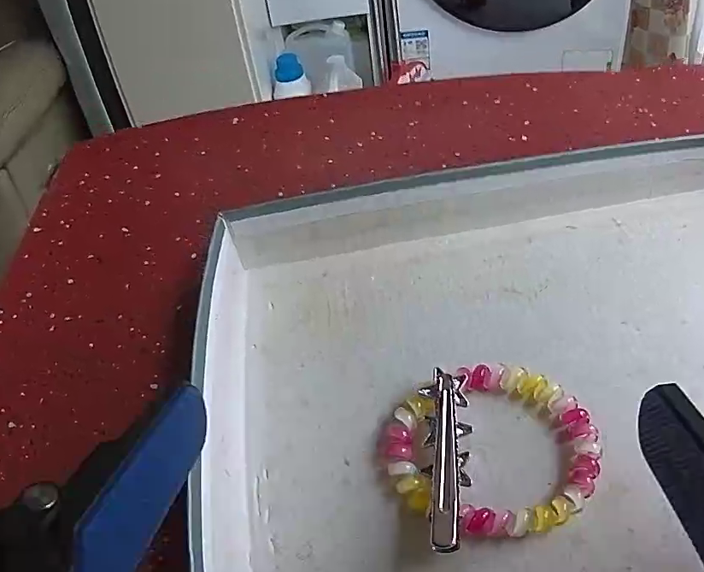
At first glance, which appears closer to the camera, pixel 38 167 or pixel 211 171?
pixel 211 171

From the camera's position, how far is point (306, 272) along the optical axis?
0.238 meters

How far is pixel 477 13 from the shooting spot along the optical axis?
40.61 inches

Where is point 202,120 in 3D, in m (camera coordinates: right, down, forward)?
(-0.108, -0.113, 0.349)

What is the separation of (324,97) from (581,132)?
0.562 ft

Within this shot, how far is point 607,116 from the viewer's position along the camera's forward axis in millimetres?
290

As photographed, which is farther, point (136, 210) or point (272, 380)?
point (136, 210)

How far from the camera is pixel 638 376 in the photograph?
176 millimetres

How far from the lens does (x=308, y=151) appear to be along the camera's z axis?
1.007 ft

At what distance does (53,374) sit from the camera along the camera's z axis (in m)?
0.227

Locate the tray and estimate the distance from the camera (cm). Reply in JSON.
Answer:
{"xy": [501, 172], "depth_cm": 21.7}

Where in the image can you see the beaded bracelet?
(492,448)

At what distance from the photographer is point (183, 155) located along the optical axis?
0.325 m

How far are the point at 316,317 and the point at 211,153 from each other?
0.515 feet

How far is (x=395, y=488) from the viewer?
168mm

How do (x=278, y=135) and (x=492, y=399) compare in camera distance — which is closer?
(x=492, y=399)

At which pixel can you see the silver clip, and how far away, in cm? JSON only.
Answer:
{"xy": [444, 457], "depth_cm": 16.2}

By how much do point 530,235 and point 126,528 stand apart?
20.5 centimetres

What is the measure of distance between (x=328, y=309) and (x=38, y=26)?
3.349 ft

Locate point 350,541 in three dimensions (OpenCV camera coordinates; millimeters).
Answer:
(-3, 84, 159)
